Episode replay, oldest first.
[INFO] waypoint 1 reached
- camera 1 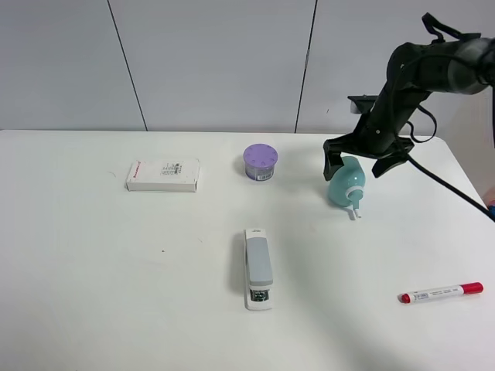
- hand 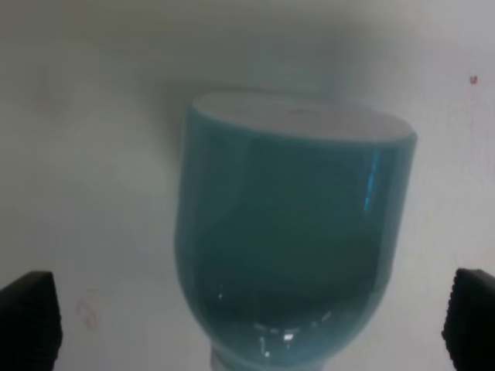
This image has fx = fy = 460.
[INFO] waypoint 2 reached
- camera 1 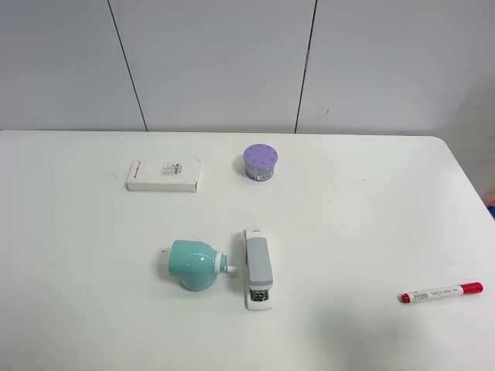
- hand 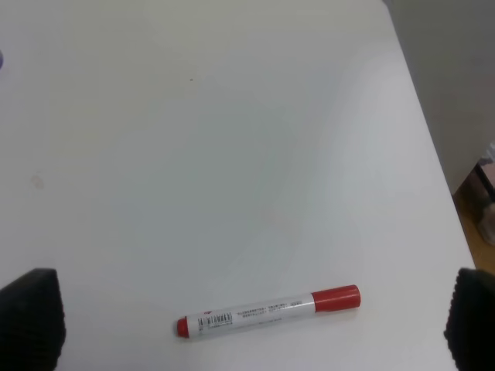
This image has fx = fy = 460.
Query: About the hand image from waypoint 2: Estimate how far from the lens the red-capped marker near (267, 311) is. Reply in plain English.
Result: 356 mm or so.
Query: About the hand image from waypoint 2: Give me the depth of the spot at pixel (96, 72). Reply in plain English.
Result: Depth: 526 mm.
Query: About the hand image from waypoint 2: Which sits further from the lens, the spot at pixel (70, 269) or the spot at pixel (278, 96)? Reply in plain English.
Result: The spot at pixel (278, 96) is further.
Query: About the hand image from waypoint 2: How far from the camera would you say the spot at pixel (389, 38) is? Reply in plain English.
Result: The camera is 573 mm from the spot at pixel (389, 38).
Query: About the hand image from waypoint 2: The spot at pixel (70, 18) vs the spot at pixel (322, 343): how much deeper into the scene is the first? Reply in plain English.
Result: I'd say 226 mm.
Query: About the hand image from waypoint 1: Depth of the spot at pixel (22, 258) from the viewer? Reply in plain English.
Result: I'd say 215 mm.
